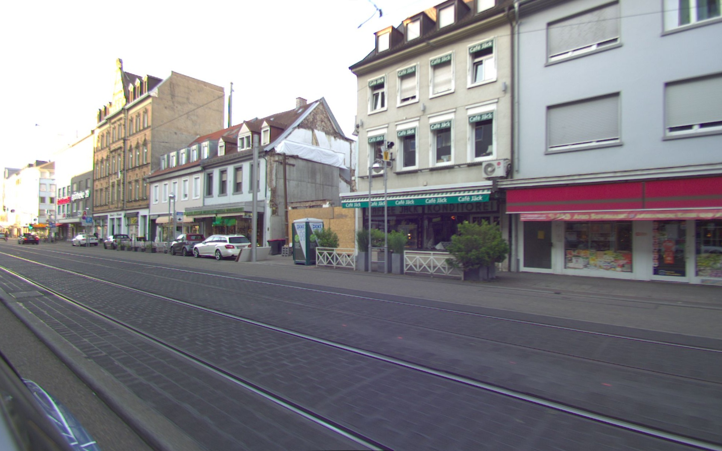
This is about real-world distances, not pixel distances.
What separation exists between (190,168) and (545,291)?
31.6 metres

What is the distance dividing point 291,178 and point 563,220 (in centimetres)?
1882

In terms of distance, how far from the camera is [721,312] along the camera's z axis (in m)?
7.54

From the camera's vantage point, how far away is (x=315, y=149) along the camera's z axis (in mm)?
29670

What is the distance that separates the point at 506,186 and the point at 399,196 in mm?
4833

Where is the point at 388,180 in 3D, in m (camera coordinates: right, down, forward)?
(1.73, -2.19, 19.59)

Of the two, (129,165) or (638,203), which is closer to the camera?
(638,203)

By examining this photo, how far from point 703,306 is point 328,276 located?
1048 centimetres

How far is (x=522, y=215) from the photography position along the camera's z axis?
13764 mm

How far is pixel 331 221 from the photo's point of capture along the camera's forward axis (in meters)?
22.4

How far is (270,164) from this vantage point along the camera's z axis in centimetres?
2678

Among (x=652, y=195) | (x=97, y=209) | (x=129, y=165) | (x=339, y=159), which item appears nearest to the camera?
(x=652, y=195)

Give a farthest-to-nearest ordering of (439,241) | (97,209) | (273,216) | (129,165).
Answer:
(97,209) → (129,165) → (273,216) → (439,241)

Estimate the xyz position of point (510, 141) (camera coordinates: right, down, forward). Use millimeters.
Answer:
(6382, -3304, 15483)

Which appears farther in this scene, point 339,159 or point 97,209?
point 97,209

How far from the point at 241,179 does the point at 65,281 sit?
18778mm

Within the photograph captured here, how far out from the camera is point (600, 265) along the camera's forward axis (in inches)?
524

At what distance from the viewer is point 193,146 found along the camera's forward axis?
3624 centimetres

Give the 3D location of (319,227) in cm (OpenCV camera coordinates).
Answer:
(-186, 18, 1919)

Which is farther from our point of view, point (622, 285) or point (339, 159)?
point (339, 159)

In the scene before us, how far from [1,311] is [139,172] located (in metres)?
41.1

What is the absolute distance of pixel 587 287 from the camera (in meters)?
11.0

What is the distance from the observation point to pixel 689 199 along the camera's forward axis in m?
10.7
